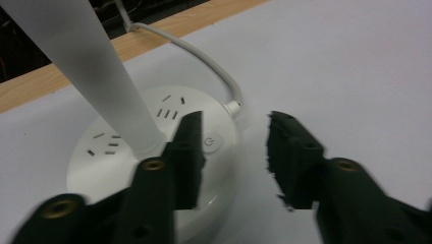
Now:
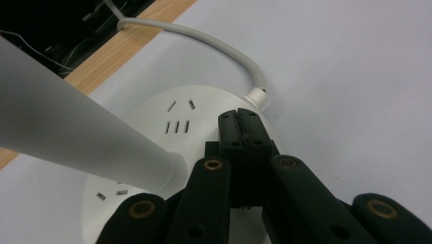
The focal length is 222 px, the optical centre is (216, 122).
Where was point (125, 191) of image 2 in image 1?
[113, 152]
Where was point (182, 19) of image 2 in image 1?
[189, 38]
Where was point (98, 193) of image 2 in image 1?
[88, 150]
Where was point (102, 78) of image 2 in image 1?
hidden
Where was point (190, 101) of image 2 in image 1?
[181, 97]
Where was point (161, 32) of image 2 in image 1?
[168, 42]
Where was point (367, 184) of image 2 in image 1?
hidden
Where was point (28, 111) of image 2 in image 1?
[95, 61]
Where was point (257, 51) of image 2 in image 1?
[241, 76]
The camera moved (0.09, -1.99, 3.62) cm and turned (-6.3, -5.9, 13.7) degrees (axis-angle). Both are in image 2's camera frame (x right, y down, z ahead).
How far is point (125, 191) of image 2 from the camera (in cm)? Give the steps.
Match in image 1: (113, 152)
Lens distortion: small
With the camera's turn undone = (113, 152) rotated by (6.3, 5.9, -13.7) degrees = (147, 147)
Shift in y = 147 − 191 = -44 px
Pixels from centre = 147 − 122 = 25 px
Depth = (focal length × move down − pixels from centre × move ahead) / shift = (222 × (-1.99) − 25 × 3.62) / (-44) = (-441.78 − 90.5) / (-44) = -532.28 / (-44) = 12.1 cm
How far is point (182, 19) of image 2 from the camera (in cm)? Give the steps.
Match in image 1: (189, 38)
Lens distortion: small
With the camera's turn undone = (189, 38) rotated by (6.3, 5.9, -13.7) degrees = (188, 17)
Shift in x = 188 − 182 = 6 px, too small to triangulate
Estimated depth ≈ 22.2 cm
